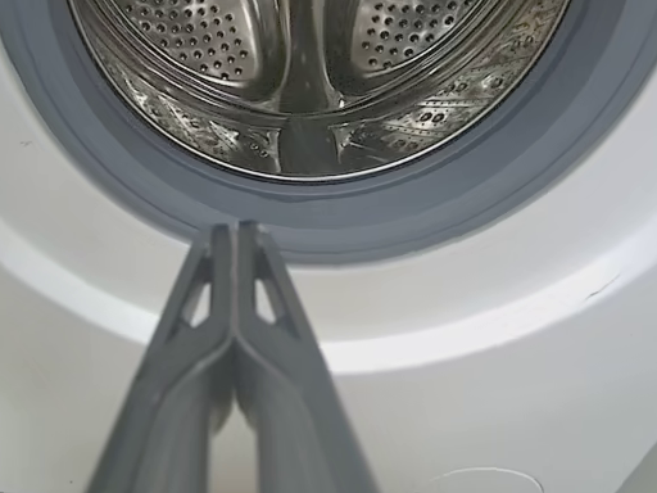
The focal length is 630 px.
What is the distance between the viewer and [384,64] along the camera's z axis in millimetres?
736

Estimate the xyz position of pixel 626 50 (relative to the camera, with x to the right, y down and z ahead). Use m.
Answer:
(0.149, -0.099, 0.333)

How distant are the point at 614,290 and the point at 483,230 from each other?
3.38 inches

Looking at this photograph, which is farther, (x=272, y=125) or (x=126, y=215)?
(x=272, y=125)

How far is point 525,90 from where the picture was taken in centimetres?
40.3

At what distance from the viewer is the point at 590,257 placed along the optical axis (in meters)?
0.414

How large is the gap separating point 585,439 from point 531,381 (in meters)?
0.089

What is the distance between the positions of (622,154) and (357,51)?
1.341 feet

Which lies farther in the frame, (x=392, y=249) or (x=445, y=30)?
(x=445, y=30)

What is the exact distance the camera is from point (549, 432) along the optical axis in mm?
501

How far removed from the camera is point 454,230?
1.303 ft

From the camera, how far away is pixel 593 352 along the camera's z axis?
0.447 meters

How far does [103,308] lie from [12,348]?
7.4cm

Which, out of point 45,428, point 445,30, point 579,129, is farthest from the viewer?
point 445,30

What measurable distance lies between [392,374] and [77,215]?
234 mm

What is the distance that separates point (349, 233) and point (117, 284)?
6.21 inches

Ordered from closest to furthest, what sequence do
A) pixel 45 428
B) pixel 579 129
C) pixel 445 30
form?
pixel 579 129
pixel 45 428
pixel 445 30

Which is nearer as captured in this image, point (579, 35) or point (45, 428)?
point (579, 35)

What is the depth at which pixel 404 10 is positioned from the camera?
0.700 meters

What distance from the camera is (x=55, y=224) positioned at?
381 millimetres

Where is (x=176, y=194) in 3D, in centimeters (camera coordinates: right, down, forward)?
(-9.2, -3.1, 37.5)

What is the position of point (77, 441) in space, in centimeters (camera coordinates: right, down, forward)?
(-19.7, 15.4, 48.7)

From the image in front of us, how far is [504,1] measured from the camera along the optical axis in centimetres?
68.3
